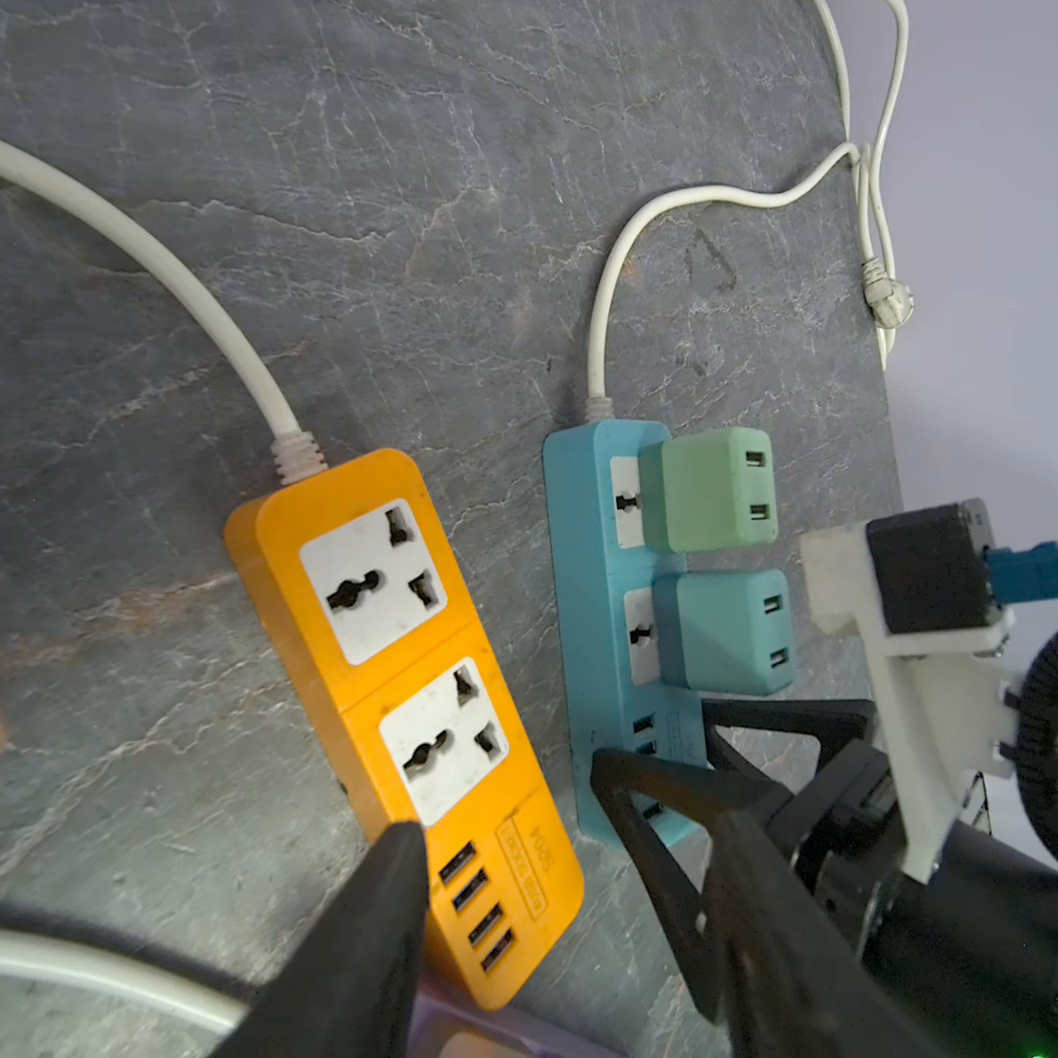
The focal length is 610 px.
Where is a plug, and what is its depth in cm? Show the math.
Pixel: (724, 615)
Edges: (659, 640), (792, 628)
Size in the image = √((792 - 659)² + (640 - 628)²) = 134 px
Physical size ≈ 4.9 cm
Distance = focal length · physical size / size in the image = 610 · 4.9 / 134 = 22.3 cm
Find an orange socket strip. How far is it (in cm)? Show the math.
Pixel: (342, 552)
Edges: (309, 478), (535, 966)
Size in the image = √((535 - 309)² + (966 - 478)²) = 538 px
Physical size ≈ 15.7 cm
Distance = focal length · physical size / size in the image = 610 · 15.7 / 538 = 17.8 cm
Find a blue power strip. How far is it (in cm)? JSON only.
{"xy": [629, 709], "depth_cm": 23.0}
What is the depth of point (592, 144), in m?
0.290
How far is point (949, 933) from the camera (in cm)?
15.5
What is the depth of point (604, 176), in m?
0.293
